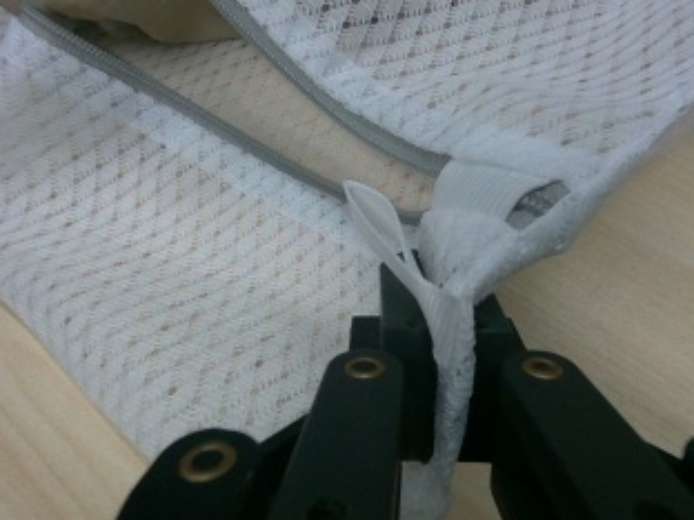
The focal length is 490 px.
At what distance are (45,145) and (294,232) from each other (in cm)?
9.3

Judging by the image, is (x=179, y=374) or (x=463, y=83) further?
(x=463, y=83)

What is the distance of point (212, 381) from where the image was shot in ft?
0.384

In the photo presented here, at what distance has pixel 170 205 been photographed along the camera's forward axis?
157mm

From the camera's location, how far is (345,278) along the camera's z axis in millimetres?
132

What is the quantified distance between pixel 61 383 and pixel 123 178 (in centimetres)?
6.7

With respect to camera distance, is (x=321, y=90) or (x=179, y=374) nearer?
(x=179, y=374)

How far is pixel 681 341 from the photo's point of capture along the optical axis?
4.40 inches

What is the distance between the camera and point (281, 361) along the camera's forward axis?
121 mm

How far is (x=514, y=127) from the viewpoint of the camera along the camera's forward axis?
0.437ft

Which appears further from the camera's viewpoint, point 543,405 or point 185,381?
point 185,381

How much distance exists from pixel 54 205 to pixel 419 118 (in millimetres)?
121

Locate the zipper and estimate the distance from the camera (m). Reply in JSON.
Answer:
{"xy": [248, 145], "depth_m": 0.155}

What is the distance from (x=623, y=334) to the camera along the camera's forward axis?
0.378 ft

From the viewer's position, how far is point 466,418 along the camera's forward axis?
78 millimetres

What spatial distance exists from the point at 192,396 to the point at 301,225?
55 mm

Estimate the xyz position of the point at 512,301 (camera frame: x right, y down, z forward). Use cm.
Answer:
(3.8, 0.9, 10.8)

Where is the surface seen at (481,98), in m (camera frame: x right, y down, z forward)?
(0.041, -0.049, 0.145)
